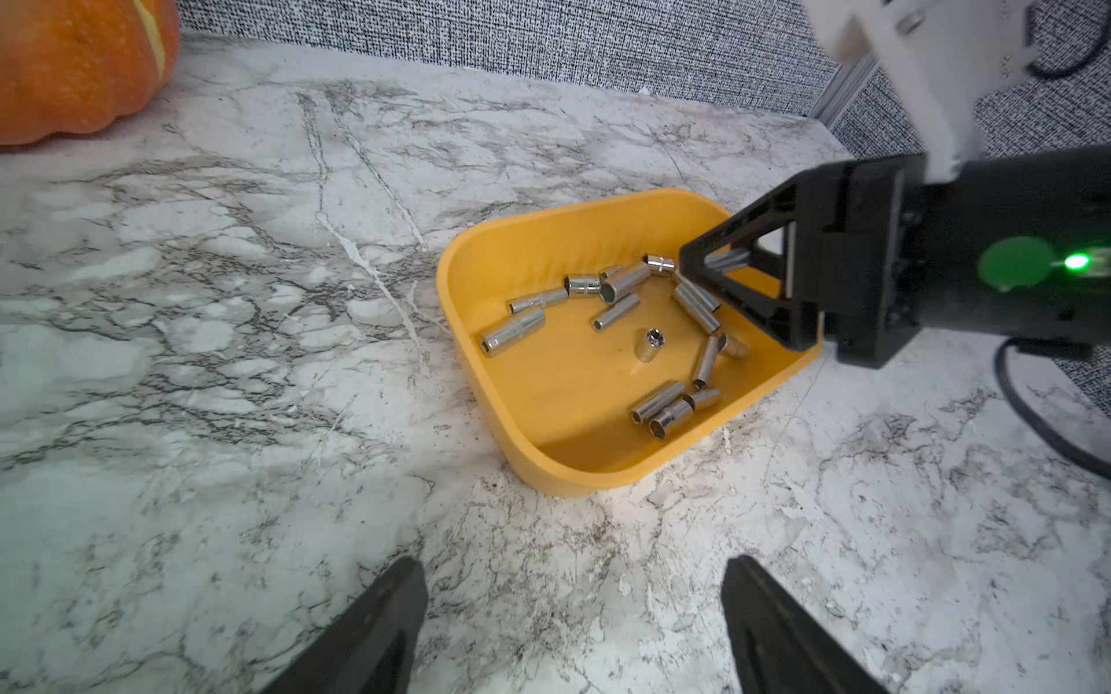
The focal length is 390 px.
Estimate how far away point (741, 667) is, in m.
0.083
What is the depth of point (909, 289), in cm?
13.9
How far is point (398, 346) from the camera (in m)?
0.240
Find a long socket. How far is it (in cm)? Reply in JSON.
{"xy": [696, 309], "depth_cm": 31.1}
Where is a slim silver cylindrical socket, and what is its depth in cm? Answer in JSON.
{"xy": [669, 391], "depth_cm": 26.7}
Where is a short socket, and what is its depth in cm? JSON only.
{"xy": [631, 302], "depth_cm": 29.7}
